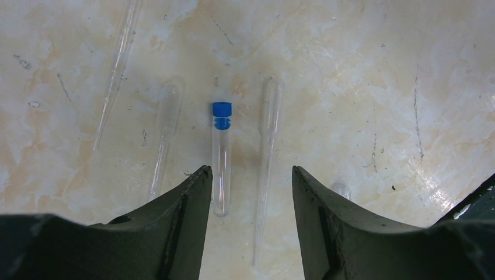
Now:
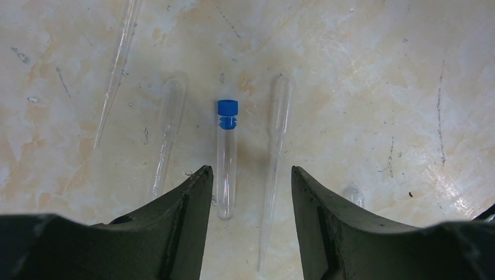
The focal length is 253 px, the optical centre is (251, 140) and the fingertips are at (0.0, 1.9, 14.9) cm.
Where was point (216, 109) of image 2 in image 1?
[211, 111]
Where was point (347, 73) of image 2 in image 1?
[332, 76]
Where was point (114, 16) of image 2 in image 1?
[113, 25]
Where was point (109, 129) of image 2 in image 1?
[108, 131]
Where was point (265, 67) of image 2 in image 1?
[256, 71]
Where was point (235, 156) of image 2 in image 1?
[229, 155]
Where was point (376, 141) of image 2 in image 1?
[360, 138]
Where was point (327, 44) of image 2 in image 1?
[312, 49]
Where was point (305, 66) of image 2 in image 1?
[293, 69]
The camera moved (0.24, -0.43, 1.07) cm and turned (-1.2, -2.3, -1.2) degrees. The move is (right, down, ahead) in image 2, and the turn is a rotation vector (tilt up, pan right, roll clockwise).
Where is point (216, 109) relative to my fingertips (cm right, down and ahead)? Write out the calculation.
Match in image 1: (211, 111)
Lens distortion: small
Corrected for the turn = (211, 111) rotated by (1.2, 2.3, 1.2) degrees = (222, 105)
Shift in x = 222 − 216 = 6 px, too small to triangulate
Estimated depth ≈ 16.2 cm
Right of the camera = (x − centre x) × depth ÷ focal length = (216 − 251) × 16.2 ÷ 253 = -2.2 cm
Down from the camera = (y − centre y) × depth ÷ focal length = (109 − 140) × 16.2 ÷ 253 = -2.0 cm
From the fingertips = (right, down, depth) − fingertips = (-2.2, -2.0, 16.2) − (0.0, 1.9, 14.9) = (-2.2, -3.9, 1.3) cm
Between the fingers? no
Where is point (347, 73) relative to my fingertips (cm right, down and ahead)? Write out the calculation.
Match in image 1: (332, 76)
Lens distortion: small
Corrected for the turn = (332, 76) rotated by (1.2, 2.3, 1.2) degrees = (345, 71)
Shift in x = 345 − 347 = -2 px, too small to triangulate
Estimated depth ≈ 16.2 cm
Right of the camera = (x − centre x) × depth ÷ focal length = (347 − 251) × 16.2 ÷ 253 = 6.1 cm
Down from the camera = (y − centre y) × depth ÷ focal length = (73 − 140) × 16.2 ÷ 253 = -4.3 cm
From the fingertips = (right, down, depth) − fingertips = (6.1, -4.3, 16.2) − (0.0, 1.9, 14.9) = (6.1, -6.2, 1.3) cm
Between the fingers? no
